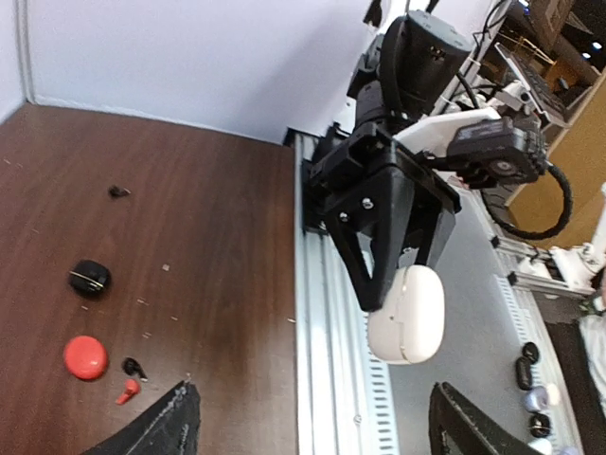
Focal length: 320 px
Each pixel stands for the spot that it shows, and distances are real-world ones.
Straight-line distance, the point at (156, 34) to the point at (275, 291)? Roughly is fine. Tell me briefly.

The distance is about 23 inches.

Is the point at (532, 127) out past 4 inches from the camera? Yes or no?

yes

Which is farther away in this picture, the point at (156, 34) or the point at (266, 303)? Tell me briefly.

The point at (156, 34) is further away.

The point at (530, 268) and the point at (532, 127): distance? Roughly is fine. Tell me briefly.

approx 28 inches

ok so the point at (275, 291) and the point at (565, 164), which one is further away from the camera in this shot
Tell me briefly.

That's the point at (565, 164).

